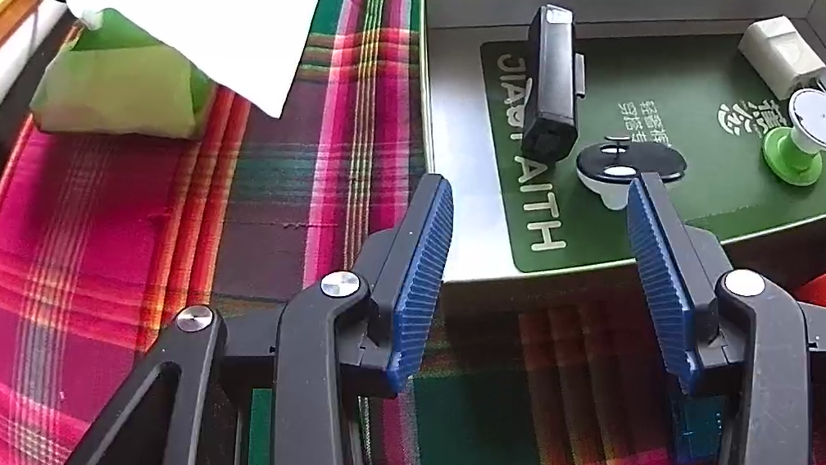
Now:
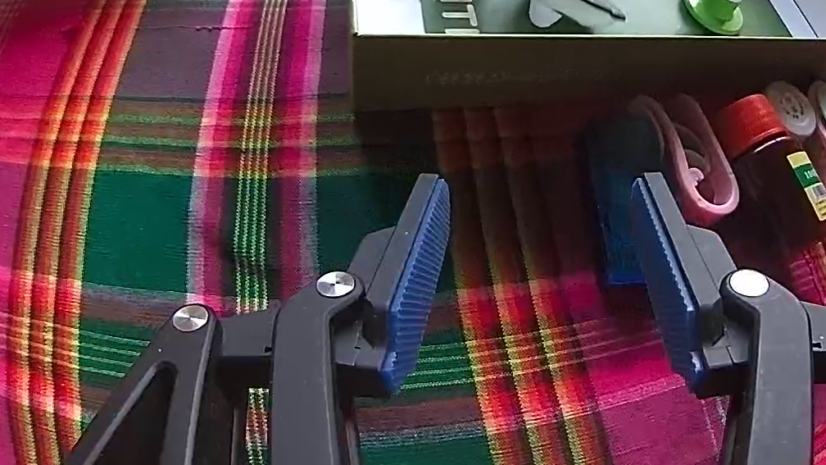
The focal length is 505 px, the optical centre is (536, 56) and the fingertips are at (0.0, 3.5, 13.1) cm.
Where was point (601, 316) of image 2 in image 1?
out of view
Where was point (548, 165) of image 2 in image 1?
[627, 357]
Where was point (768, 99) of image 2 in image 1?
out of view
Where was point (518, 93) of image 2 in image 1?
[599, 296]
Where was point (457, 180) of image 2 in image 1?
[543, 377]
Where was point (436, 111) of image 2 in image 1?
[522, 313]
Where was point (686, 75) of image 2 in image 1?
[762, 251]
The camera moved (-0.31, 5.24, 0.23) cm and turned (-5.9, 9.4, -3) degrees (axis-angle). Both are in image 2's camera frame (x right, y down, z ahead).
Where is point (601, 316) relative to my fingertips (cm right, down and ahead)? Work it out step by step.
Match in image 1: out of view, so can't triangulate
Depth by eye ~ 13.2 cm
Right of the camera ~ 1.9 cm
Down from the camera ~ 7.5 cm
Offset = (right, down, depth) - fingertips = (1.9, 7.5, 13.2) - (0.0, 3.5, 13.1) = (1.9, 4.0, 0.1) cm
Between the fingers? no
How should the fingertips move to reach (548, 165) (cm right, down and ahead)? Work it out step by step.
Match in image 1: (627, 357)
Lens distortion: too large to triangulate
Depth by eye ~ 16.0 cm
Right of the camera = (x - centre x) * depth / focal length = (548 - 536) * 16.0 / 505 = 0.4 cm
Down from the camera = (y - centre y) * depth / focal length = (165 - 56) * 16.0 / 505 = 3.5 cm
Offset = (right, down, depth) - fingertips = (0.4, 3.5, 16.0) - (0.0, 3.5, 13.1) = (0.4, 0.0, 2.9) cm
Between the fingers? no
